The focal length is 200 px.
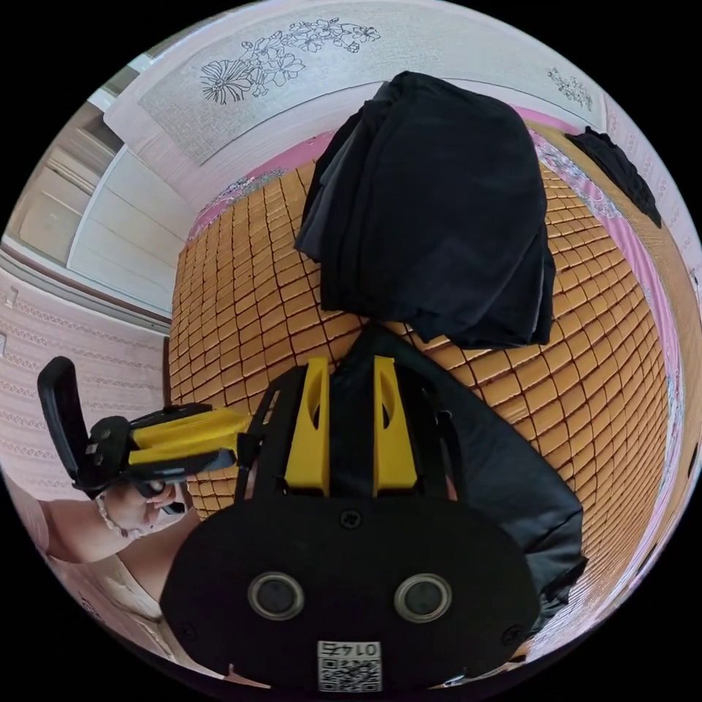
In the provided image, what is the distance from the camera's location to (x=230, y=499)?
260 millimetres

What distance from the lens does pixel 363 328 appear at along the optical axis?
0.248 m

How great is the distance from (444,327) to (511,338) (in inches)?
2.90

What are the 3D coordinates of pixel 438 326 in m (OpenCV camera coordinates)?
(0.097, -0.034, 0.207)

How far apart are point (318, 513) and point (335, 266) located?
0.751 feet

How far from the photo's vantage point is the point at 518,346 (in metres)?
0.171

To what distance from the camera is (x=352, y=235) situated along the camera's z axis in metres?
0.200

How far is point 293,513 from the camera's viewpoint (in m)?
0.045

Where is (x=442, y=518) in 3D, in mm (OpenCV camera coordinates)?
(25, 43, 42)

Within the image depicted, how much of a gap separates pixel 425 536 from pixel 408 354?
201 millimetres

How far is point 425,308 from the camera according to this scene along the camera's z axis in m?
0.195

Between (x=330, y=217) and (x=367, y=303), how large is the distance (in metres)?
0.110

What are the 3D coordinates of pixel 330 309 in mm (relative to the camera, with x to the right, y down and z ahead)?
(-24, -63, 259)

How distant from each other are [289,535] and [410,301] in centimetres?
20.5

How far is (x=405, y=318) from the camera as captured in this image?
221mm

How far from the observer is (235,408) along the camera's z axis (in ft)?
0.933

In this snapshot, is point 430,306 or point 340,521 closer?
point 340,521

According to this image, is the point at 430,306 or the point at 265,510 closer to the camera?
the point at 265,510

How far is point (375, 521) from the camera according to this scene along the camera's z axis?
43 mm

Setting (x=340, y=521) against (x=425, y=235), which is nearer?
(x=340, y=521)
